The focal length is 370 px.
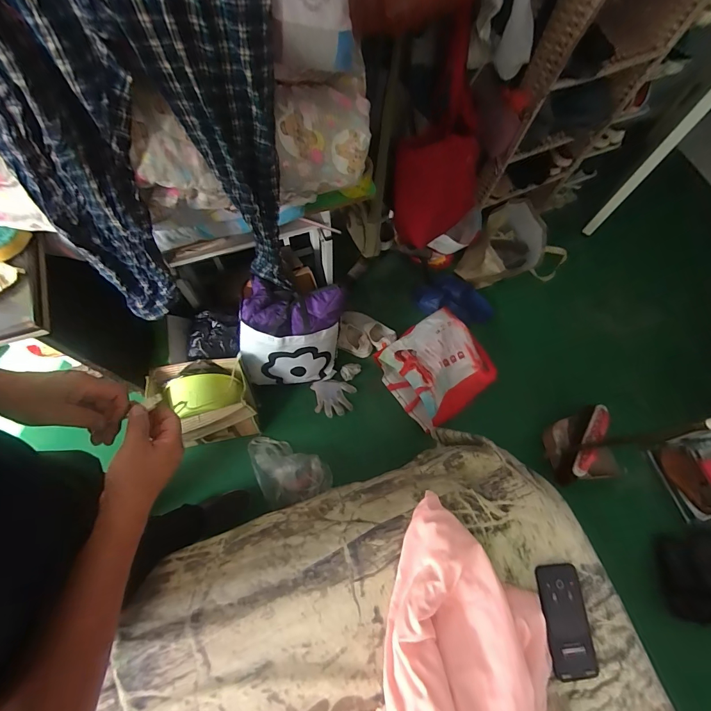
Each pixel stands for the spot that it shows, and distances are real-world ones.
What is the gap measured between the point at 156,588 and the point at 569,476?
1.234 metres

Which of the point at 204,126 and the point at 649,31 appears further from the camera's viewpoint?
the point at 649,31

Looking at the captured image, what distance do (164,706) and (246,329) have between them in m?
0.919

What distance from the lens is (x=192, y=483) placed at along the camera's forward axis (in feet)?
4.313

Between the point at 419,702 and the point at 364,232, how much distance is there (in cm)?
110.7

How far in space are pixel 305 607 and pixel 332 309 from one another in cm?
88.0

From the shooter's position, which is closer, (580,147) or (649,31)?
(649,31)

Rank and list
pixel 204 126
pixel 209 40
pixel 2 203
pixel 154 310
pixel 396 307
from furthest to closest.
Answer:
pixel 396 307 → pixel 154 310 → pixel 2 203 → pixel 204 126 → pixel 209 40

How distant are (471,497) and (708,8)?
5.189ft

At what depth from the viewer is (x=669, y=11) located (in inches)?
43.15

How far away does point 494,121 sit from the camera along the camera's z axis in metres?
1.164

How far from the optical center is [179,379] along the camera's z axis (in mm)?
1212

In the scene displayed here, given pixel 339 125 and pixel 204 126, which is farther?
pixel 339 125

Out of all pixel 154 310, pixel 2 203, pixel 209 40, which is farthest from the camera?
pixel 154 310

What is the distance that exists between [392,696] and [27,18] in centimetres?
96.0

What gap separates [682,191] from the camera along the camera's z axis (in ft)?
5.254

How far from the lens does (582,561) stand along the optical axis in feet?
2.217

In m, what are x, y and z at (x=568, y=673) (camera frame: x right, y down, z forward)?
(0.346, 0.516, 0.596)

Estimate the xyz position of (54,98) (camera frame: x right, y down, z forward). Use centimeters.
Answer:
(-38.3, -32.7, 46.8)

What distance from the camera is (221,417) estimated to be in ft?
4.018

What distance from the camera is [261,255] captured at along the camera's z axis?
0.849 meters

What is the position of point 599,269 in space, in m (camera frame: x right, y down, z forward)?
(1.322, -0.463, 1.986)

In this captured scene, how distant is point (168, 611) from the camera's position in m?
0.632
